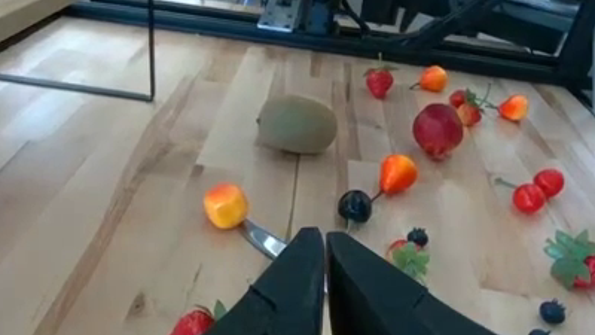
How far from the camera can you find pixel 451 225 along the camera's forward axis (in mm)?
384

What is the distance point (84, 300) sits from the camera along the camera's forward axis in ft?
0.904

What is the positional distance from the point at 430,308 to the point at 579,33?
0.732 metres

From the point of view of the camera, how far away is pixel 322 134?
1.412ft

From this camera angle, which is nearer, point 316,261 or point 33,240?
point 316,261

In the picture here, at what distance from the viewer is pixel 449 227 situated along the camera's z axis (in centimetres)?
38.2

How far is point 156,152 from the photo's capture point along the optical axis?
16.32 inches

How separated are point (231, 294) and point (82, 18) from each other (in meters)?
0.552

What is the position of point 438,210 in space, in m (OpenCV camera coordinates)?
(0.115, 0.035, 0.400)

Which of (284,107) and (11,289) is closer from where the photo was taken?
(11,289)

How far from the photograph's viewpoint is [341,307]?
0.295 ft

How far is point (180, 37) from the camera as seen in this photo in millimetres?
660

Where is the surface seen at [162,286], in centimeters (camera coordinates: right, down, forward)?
(-8.3, 7.3, 29.2)

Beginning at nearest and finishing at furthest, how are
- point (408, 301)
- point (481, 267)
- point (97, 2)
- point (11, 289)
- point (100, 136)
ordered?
point (408, 301), point (11, 289), point (481, 267), point (100, 136), point (97, 2)

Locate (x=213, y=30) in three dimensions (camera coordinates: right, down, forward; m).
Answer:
(-0.121, -0.196, 0.685)

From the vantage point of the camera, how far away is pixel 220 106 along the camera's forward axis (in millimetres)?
505

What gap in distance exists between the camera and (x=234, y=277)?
307mm

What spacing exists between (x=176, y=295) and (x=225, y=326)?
23.9 cm

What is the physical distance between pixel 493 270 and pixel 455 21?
470 millimetres

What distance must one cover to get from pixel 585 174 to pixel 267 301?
50.4 cm

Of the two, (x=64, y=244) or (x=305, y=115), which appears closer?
(x=64, y=244)

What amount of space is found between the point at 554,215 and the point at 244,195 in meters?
0.264

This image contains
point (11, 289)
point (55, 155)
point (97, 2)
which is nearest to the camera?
point (11, 289)
